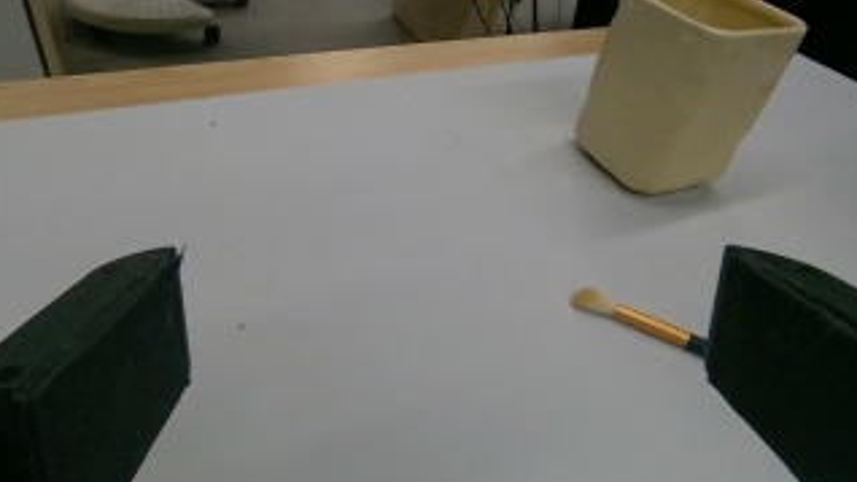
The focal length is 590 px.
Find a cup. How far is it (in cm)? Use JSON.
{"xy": [702, 41], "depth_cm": 29.6}
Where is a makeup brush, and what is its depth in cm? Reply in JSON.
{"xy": [588, 300], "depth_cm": 28.7}
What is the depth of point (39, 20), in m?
1.221
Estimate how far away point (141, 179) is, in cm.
32.7
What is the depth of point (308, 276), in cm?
28.3
